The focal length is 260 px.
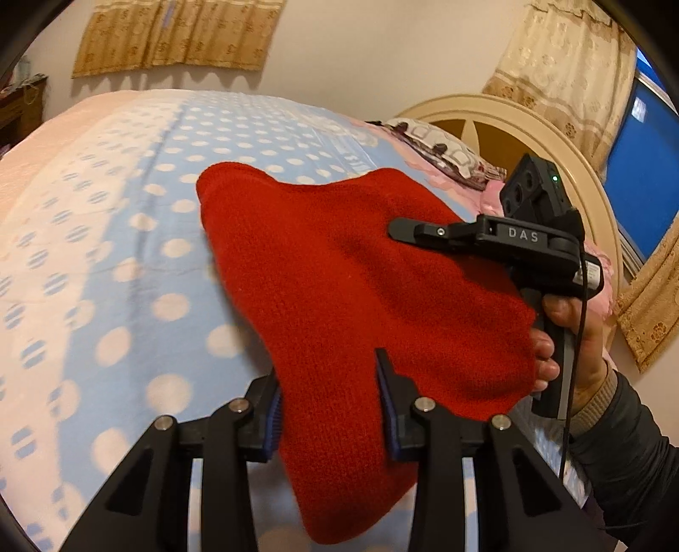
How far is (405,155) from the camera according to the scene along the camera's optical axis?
2.768 ft

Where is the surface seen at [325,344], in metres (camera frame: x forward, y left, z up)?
(0.098, 0.002, -0.021)

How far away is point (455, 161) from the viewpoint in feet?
2.867

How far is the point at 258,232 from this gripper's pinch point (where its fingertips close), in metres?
0.079

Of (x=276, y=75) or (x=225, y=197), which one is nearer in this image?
(x=225, y=197)

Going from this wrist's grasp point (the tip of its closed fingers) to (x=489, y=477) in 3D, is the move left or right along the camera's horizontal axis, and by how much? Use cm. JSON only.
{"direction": "right", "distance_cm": 4.6}

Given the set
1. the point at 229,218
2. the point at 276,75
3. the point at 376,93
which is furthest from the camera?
the point at 376,93

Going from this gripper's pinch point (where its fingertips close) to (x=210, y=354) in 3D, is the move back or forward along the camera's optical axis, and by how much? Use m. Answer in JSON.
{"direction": "forward", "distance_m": 0.032}

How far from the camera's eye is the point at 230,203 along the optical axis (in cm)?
16.0

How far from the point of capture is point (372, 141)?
0.792m

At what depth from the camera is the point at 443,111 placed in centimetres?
116.8

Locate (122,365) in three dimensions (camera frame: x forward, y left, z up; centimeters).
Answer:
(12.7, 14.2, -5.2)

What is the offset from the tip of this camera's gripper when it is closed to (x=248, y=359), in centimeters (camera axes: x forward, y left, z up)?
(4.0, 5.8, -1.4)

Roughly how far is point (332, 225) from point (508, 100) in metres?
1.413

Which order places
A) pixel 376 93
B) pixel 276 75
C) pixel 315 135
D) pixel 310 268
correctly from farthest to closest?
pixel 376 93, pixel 276 75, pixel 315 135, pixel 310 268

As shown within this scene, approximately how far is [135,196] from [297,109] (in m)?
0.852

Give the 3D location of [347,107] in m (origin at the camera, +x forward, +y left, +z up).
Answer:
(1.795, -0.138, 1.536)

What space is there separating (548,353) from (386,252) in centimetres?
15.8

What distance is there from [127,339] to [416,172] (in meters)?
0.804

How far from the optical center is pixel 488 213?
0.640 meters

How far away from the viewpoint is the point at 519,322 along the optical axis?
0.142 meters

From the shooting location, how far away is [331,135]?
0.659m

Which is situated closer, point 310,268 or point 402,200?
point 310,268

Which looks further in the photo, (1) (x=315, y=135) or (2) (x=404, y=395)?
(1) (x=315, y=135)

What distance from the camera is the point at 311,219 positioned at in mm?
187

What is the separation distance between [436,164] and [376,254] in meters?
1.000

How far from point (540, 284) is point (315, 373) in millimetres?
180
